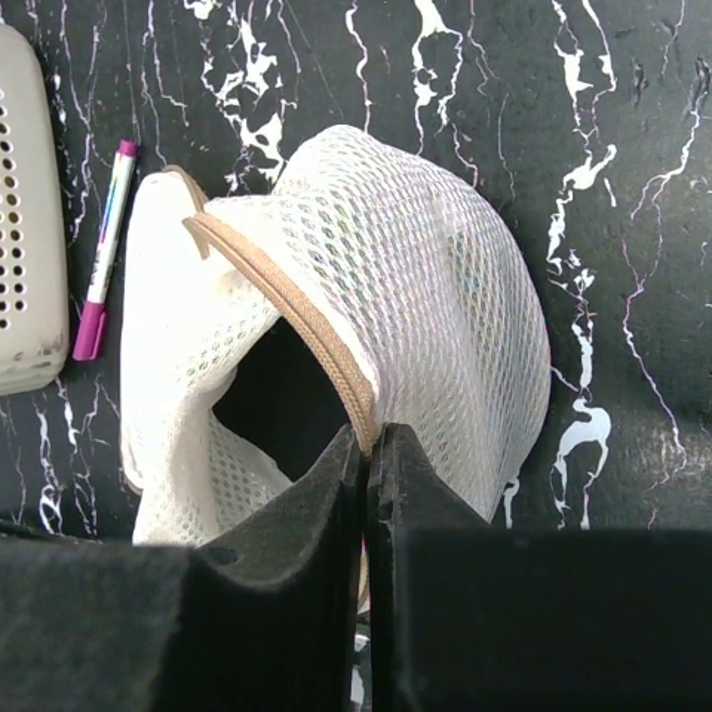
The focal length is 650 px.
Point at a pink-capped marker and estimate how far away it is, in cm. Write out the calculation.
Location: (89, 337)
Edges: (84, 360), (132, 141)
Size in the image = √((132 − 84)² + (360 − 141)²) = 224 px
Physical size ≈ 13.8 cm
Distance = focal length × physical size / size in the image = 650 × 13.8 / 224 = 40.0 cm
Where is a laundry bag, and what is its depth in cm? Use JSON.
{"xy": [373, 252], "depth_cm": 15.8}
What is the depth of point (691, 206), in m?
0.229
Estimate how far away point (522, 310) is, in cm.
23.2
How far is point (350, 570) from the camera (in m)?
0.113
